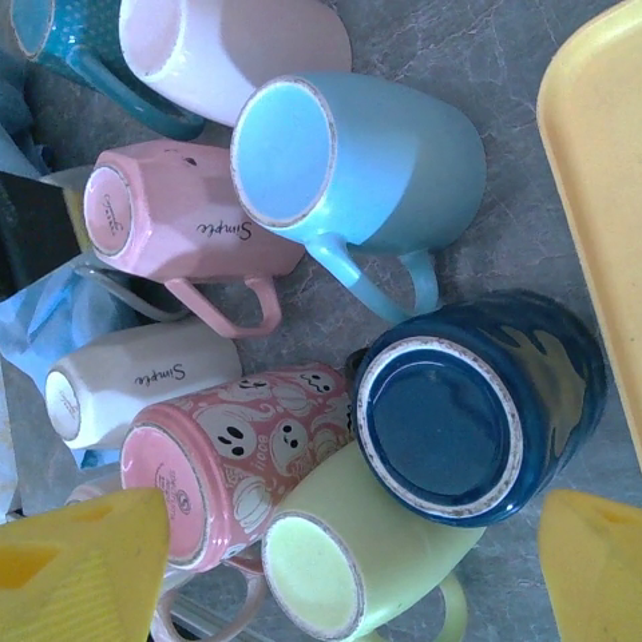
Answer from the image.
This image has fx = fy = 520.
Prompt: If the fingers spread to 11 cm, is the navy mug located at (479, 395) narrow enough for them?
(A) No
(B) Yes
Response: (B) Yes

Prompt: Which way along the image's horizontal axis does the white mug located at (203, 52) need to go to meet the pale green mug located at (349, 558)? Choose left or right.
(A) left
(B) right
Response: (B) right

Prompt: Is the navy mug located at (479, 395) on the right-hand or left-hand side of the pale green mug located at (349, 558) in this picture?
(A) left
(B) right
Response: (B) right

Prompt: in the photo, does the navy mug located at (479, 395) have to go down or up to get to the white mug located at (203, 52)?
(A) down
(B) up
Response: (B) up

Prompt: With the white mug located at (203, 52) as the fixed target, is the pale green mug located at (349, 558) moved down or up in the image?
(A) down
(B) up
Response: (B) up

